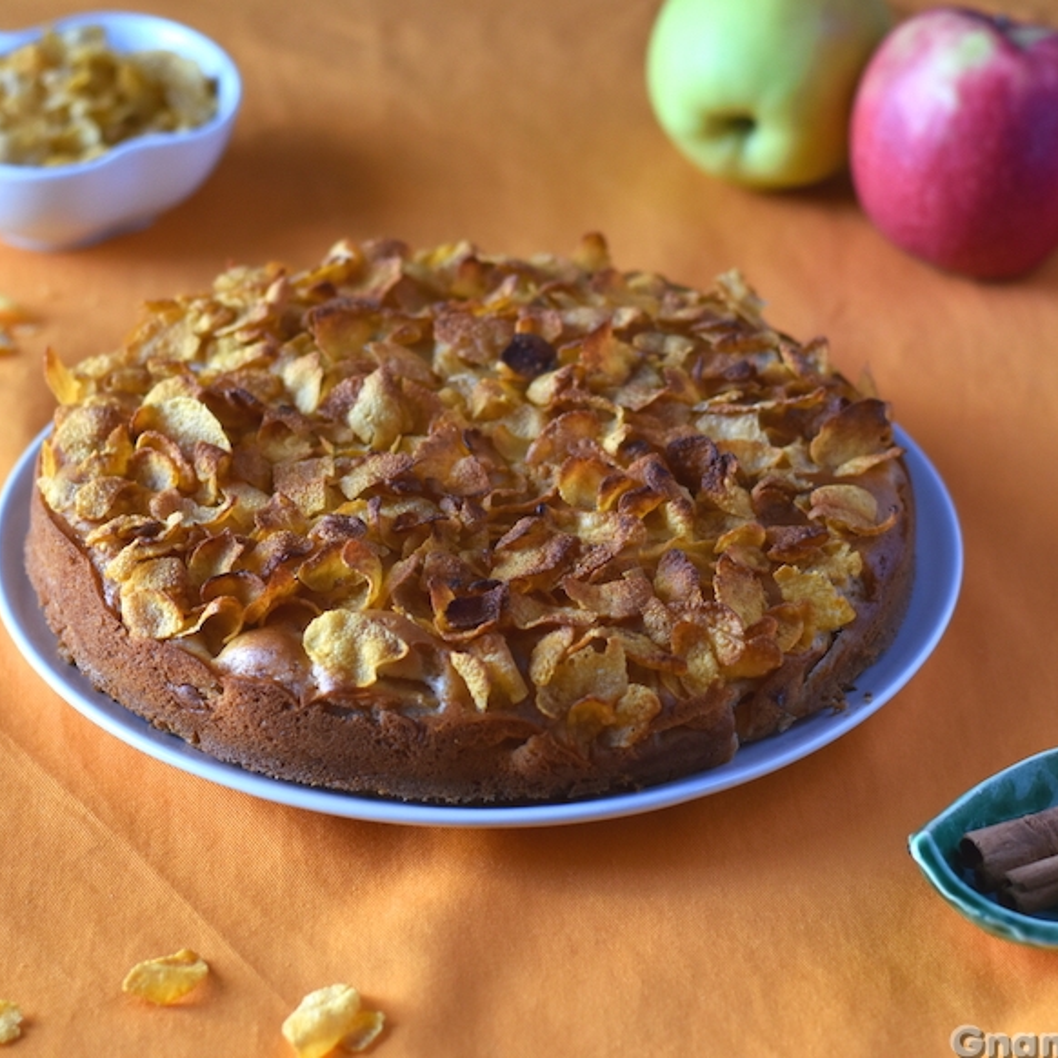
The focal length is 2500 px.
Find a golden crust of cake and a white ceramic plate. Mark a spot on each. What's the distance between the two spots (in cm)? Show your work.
Golden crust of cake: at (471, 520), depth ≈ 65.1 cm
White ceramic plate: at (664, 795), depth ≈ 61.7 cm
Difference in the image plane ≈ 8.3 cm
Depth difference = 65.1 - 61.7 = 3.4 cm
Distance = √(difference in the image plane² + depth difference²) = √(8.3² + 3.4²) = 9.0 cm
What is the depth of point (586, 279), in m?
0.770
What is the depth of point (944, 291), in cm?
88.7
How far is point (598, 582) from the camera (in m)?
0.640
